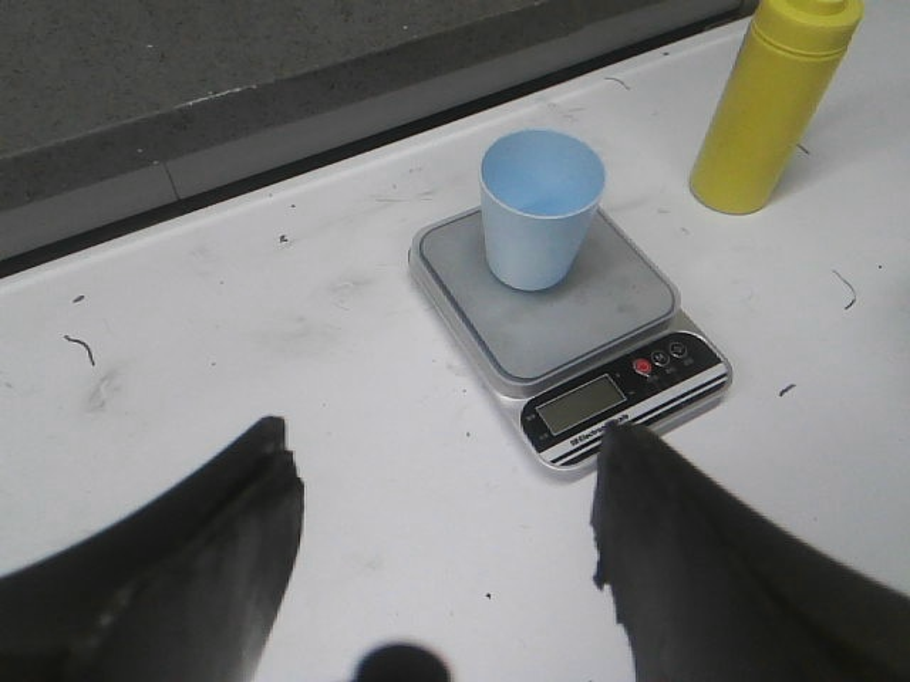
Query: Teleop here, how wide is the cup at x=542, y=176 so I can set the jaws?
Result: roughly 7cm
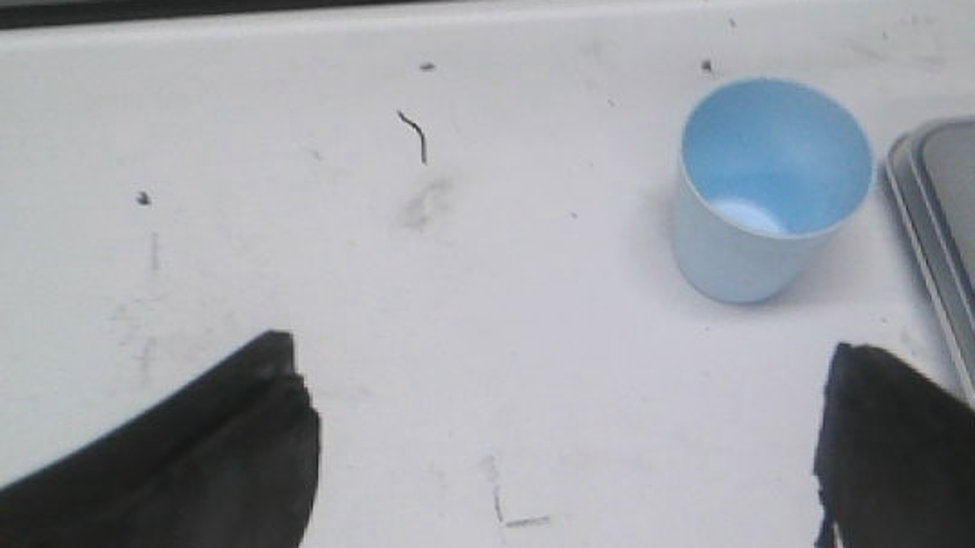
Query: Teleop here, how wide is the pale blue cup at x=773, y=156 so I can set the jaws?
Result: roughly 9cm
